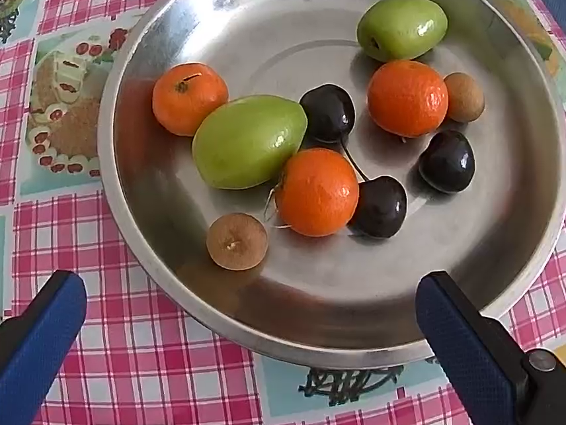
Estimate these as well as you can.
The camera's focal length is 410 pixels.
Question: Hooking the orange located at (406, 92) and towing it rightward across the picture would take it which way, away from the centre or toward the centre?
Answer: Away from the centre.

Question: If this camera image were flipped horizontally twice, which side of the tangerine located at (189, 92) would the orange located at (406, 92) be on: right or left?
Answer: Right.

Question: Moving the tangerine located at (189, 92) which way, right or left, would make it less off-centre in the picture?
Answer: Right.

